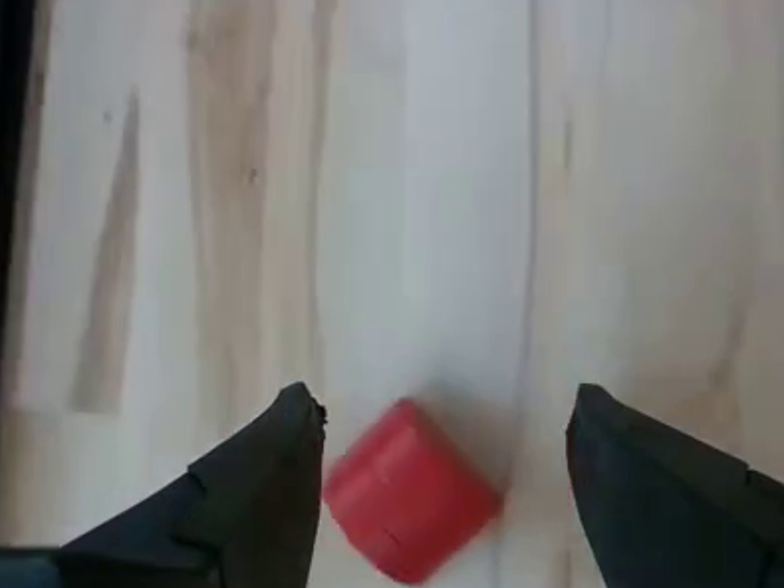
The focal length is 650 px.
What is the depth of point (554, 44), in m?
0.16
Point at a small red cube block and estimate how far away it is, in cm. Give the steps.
Location: (409, 489)
Edges: (355, 440), (456, 552)
Size in the image = sqrt((456 - 355)^2 + (552 - 440)^2) = 151 px
Real size: about 3.3 cm
Distance from the camera = focal length * real size / size in the image = 650 * 3.3 / 151 = 14.2 cm
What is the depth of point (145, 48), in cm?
19.4
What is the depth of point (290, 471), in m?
0.08
